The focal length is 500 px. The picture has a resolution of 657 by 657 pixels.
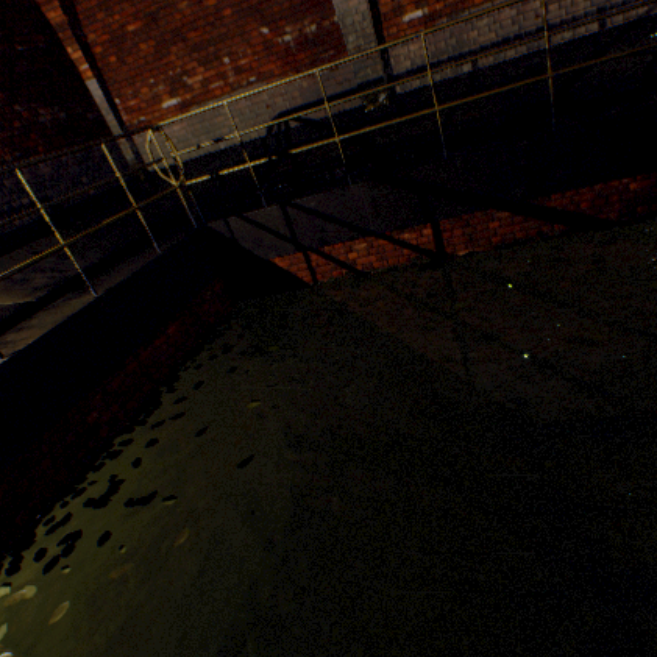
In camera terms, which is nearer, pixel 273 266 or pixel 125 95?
pixel 273 266

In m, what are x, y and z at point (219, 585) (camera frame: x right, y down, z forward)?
(-1.38, 3.35, 6.30)

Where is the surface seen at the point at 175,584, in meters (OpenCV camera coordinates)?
(-1.73, 2.97, 5.67)

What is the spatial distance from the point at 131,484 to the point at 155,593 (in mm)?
1233

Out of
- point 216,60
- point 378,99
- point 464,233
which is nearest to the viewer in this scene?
point 464,233

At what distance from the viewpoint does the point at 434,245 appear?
6728 mm

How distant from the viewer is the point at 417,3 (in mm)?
7488

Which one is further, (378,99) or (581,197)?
(378,99)

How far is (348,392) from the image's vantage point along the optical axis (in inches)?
328

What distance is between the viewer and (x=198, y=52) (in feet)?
28.5

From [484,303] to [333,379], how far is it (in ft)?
9.19

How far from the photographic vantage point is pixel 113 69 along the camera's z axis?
9231 millimetres

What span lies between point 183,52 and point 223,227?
10.9 feet

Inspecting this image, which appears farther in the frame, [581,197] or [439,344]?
[439,344]

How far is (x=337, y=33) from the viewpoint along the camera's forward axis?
7.97 meters

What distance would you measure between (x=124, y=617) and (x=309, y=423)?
4451mm

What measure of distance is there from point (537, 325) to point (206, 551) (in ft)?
17.6

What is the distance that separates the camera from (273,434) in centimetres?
819

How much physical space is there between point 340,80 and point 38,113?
451 centimetres

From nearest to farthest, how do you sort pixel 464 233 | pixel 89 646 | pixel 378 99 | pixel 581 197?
pixel 89 646 → pixel 581 197 → pixel 464 233 → pixel 378 99

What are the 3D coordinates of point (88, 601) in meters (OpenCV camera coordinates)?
(-2.22, 2.58, 4.69)

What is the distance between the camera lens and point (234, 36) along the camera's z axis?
27.6 ft

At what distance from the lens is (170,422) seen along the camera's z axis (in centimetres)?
614
